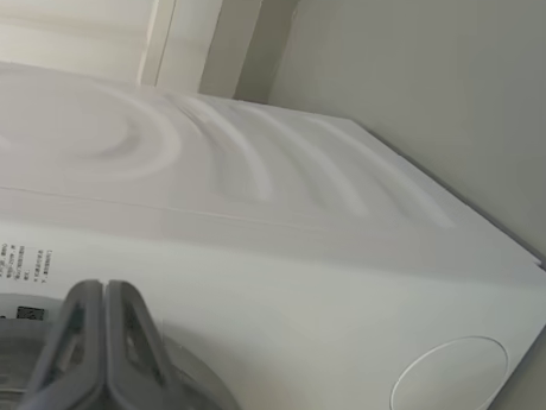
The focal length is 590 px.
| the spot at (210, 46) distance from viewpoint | 123 cm |
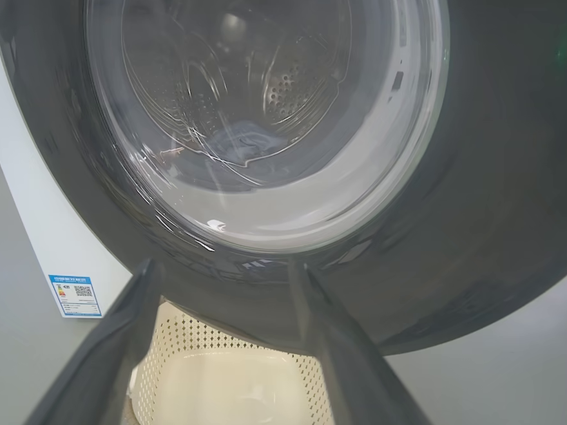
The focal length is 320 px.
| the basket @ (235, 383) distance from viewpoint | 52 cm |
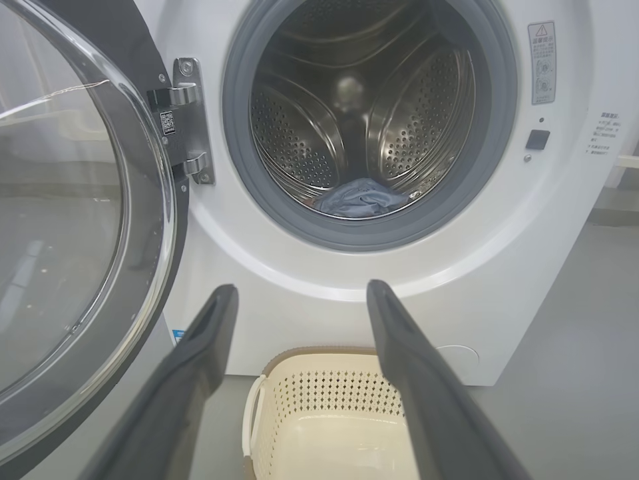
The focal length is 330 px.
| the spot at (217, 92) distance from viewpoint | 37 cm |
